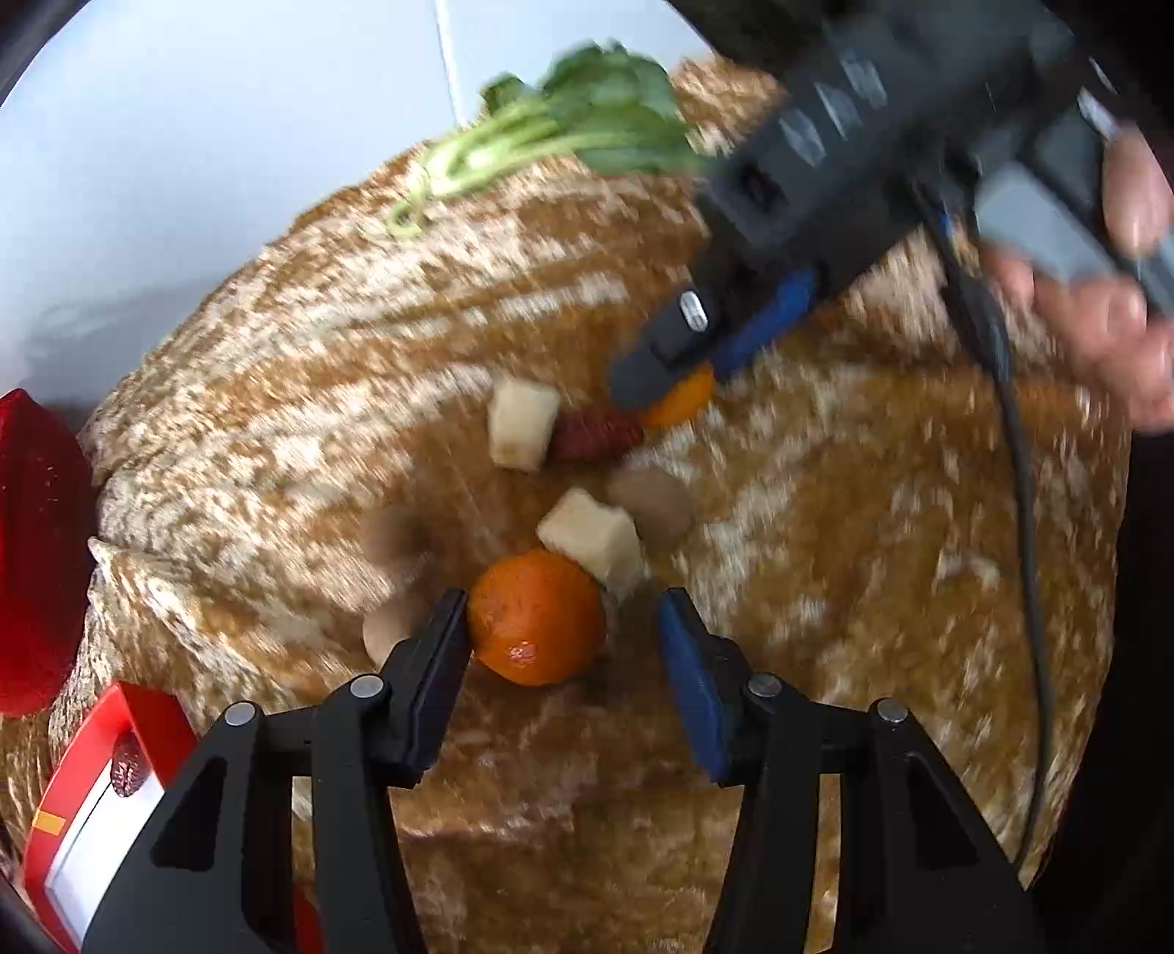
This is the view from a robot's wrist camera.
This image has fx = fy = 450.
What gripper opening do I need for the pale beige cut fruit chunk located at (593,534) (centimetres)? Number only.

1.8

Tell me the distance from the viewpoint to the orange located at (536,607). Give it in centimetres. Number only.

10.1

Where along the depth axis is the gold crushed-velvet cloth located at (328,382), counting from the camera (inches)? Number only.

6.0

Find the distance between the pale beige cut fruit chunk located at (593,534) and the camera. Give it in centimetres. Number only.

11.3

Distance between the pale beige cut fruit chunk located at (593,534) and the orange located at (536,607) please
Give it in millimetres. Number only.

24

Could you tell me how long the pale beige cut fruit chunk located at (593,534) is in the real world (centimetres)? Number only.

2.9

